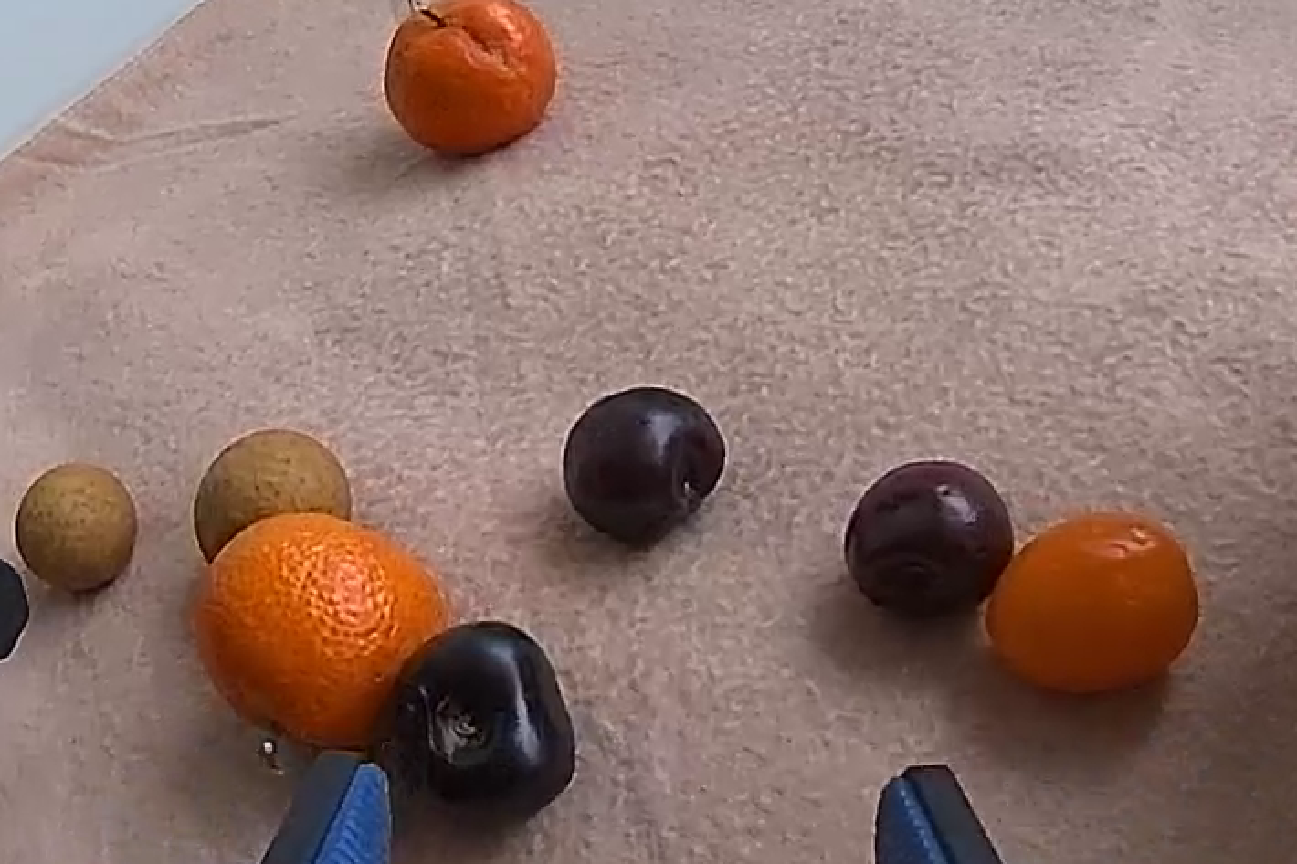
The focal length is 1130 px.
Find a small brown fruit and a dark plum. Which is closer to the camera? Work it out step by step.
Small brown fruit: at (273, 472), depth ≈ 18.0 cm
Dark plum: at (934, 537), depth ≈ 15.0 cm
Compare the depths: 15.0 < 18.0
Closer: dark plum
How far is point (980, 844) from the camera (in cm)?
9.7
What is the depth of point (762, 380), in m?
0.196
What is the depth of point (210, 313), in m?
0.249
